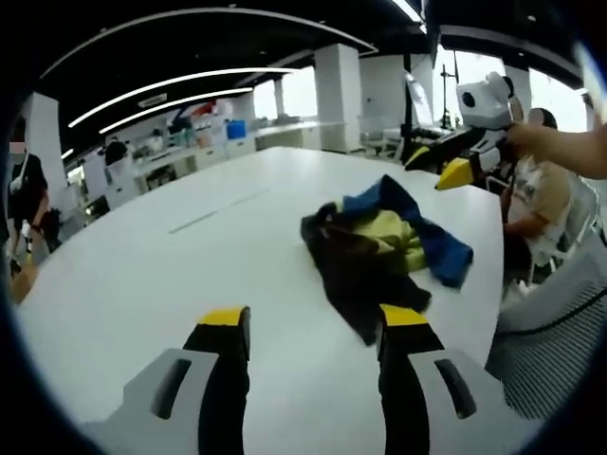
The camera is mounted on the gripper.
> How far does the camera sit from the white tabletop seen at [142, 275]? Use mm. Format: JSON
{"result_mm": 264}
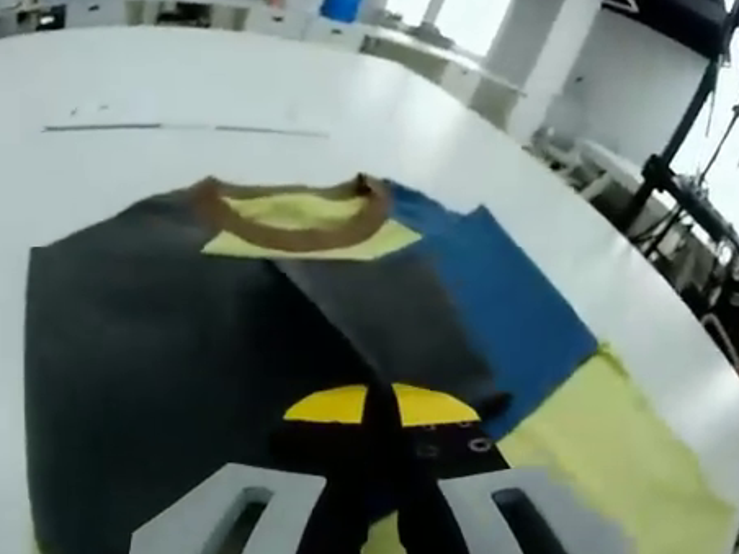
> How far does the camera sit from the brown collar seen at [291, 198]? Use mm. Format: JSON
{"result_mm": 216}
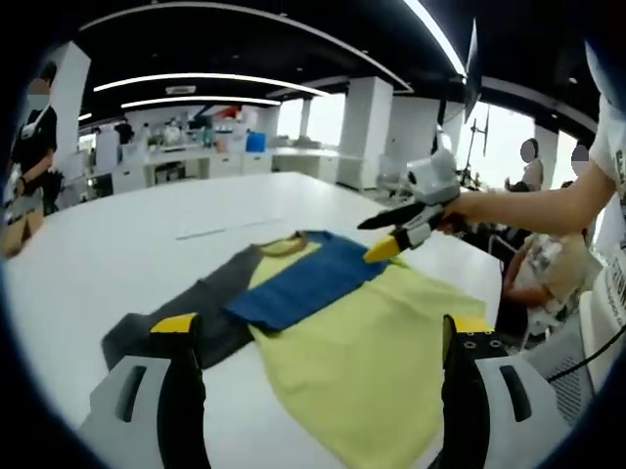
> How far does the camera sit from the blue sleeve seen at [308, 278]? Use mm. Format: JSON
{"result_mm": 339}
